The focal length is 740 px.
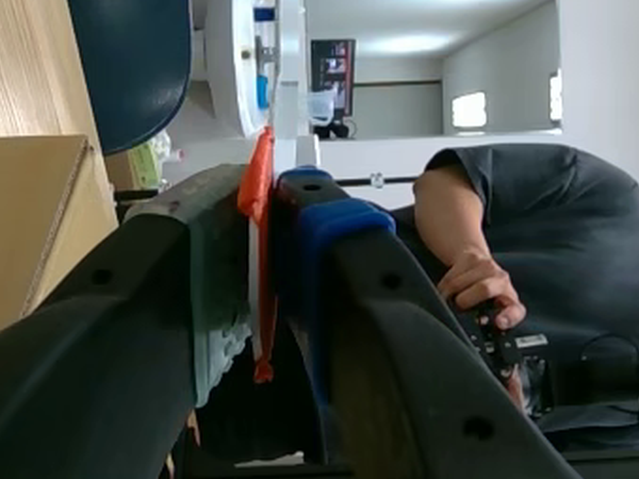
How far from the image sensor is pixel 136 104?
59.2cm

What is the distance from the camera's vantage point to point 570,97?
2.453 metres

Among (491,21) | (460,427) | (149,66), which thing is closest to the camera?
(460,427)

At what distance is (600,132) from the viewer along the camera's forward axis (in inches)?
97.14

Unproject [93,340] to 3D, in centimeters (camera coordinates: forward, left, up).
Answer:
(7.7, 2.3, -1.0)

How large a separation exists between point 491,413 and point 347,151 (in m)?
2.448

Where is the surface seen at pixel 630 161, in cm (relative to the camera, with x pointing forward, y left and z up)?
(247.8, -106.4, 26.8)

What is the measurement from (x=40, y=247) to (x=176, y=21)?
45.1cm

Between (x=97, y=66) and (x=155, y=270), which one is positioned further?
(x=97, y=66)

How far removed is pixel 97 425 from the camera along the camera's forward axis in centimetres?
7.7

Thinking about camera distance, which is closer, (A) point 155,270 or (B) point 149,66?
(A) point 155,270

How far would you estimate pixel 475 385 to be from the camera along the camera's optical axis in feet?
0.234

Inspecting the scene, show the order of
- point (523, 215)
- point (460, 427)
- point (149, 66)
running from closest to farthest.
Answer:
1. point (460, 427)
2. point (149, 66)
3. point (523, 215)

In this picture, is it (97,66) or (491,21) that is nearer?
(97,66)

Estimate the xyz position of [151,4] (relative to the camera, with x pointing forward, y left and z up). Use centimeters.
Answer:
(56.5, 13.1, 18.3)

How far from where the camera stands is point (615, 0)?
240.4 cm

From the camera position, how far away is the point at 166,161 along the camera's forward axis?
225.9cm

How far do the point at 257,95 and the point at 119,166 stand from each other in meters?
0.623

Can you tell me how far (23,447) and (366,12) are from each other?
2.653 m

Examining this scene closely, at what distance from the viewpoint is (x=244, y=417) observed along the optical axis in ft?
3.048

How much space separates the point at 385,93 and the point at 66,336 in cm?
272.7

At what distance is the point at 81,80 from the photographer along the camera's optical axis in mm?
528

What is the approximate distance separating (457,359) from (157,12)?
0.551 m
